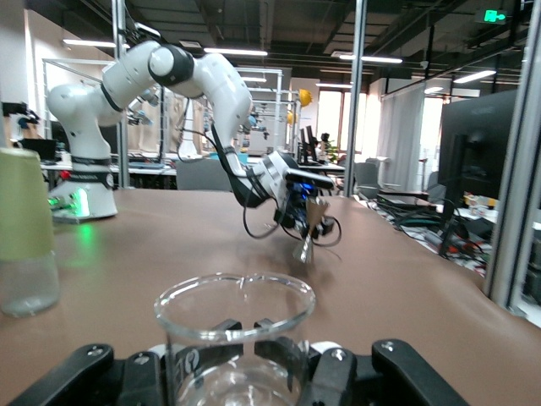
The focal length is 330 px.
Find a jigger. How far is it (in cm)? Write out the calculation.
Pixel: (316, 206)
Endpoints: (300, 260), (319, 198)
Apparent span = √((319 − 300)² + (260 − 198)²) = 65 px
True span ≈ 13.7 cm
Distance = focal length × true span / apparent span = 330 × 13.7 / 65 = 69.6 cm
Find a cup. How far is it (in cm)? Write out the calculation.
Pixel: (237, 346)
Endpoints: (167, 339), (304, 339)
Apparent span = 304 − 167 = 137 px
True span ≈ 4.3 cm
Distance = focal length × true span / apparent span = 330 × 4.3 / 137 = 10.4 cm
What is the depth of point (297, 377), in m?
0.094
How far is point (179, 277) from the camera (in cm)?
63.1
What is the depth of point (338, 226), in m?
1.082
